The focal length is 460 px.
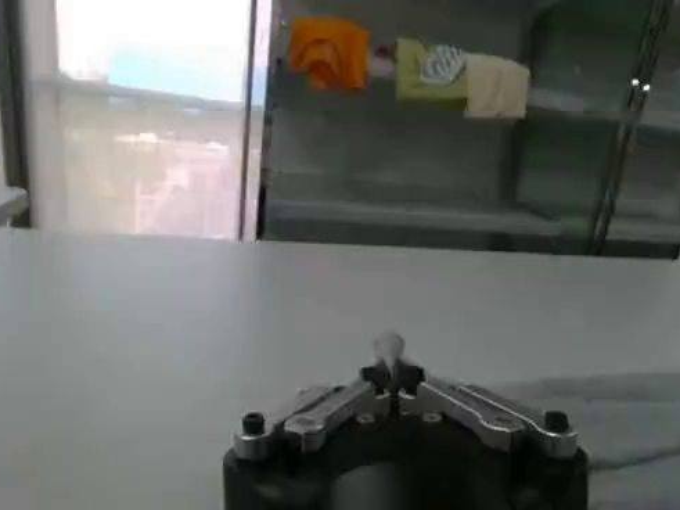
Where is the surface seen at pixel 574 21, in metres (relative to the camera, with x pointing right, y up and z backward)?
(0.736, 0.733, -1.397)

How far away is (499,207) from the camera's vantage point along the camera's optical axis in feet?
4.805

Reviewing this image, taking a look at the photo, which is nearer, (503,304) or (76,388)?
(76,388)

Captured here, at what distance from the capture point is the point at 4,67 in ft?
4.656

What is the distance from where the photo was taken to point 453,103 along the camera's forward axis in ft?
3.777

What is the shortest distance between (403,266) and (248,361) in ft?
0.950

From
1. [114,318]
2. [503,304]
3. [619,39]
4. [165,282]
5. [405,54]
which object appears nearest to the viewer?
[114,318]

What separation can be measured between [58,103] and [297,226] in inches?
33.22

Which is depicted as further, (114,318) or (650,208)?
(650,208)

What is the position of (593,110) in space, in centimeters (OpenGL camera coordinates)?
(73.4, 41.9, -128.4)

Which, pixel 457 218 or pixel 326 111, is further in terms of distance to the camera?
pixel 326 111

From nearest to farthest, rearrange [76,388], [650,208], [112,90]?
[76,388]
[112,90]
[650,208]

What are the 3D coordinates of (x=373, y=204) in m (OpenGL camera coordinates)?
(0.092, 0.137, -1.242)

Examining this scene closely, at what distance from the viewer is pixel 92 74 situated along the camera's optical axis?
1.478 meters

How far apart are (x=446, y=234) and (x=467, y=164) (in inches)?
10.40

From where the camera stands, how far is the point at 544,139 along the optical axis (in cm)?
156.7

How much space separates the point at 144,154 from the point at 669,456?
1624 millimetres

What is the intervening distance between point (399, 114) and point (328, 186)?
1.227ft

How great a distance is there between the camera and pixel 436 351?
1.187ft

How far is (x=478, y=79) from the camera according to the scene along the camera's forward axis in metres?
1.154

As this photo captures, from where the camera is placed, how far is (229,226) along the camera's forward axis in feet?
5.508

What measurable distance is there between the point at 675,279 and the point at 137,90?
1.544m

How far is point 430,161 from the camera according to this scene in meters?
1.588
